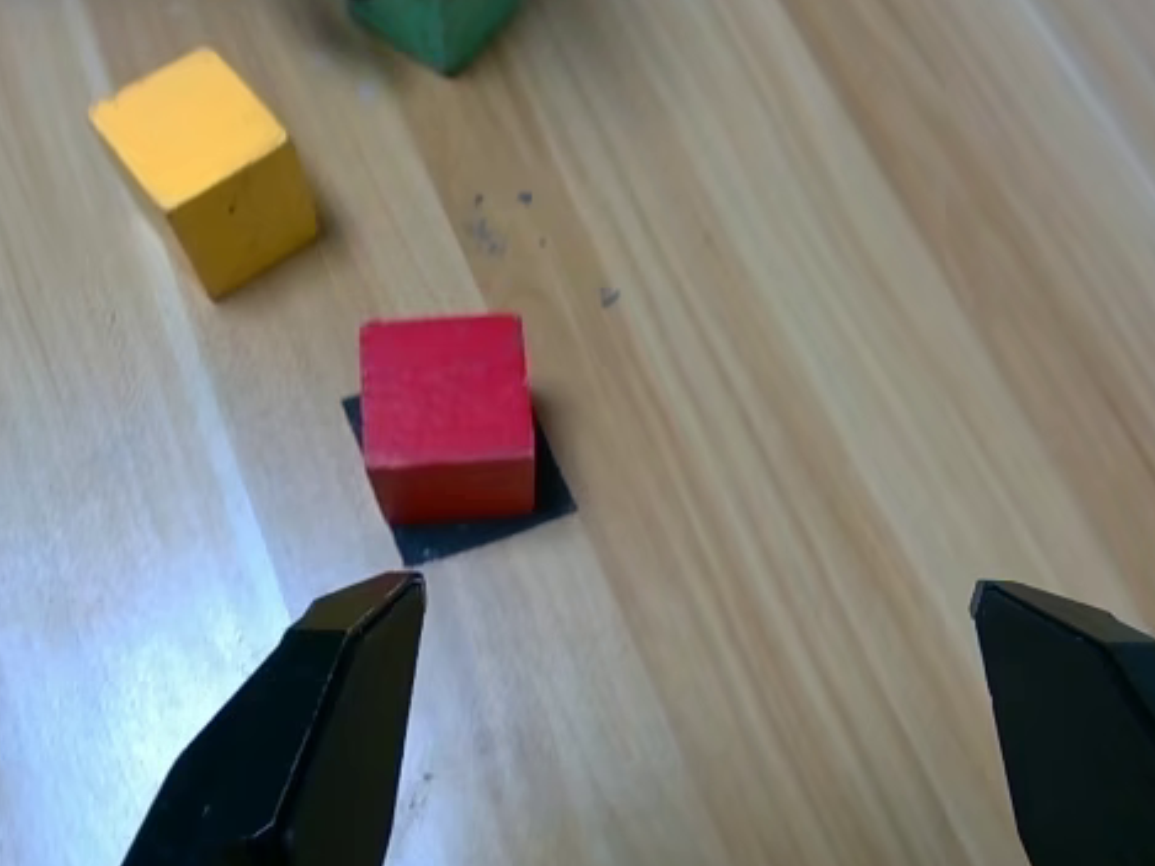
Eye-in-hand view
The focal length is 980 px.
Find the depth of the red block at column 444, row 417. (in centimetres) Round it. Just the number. 23
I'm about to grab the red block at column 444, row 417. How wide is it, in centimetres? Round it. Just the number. 4
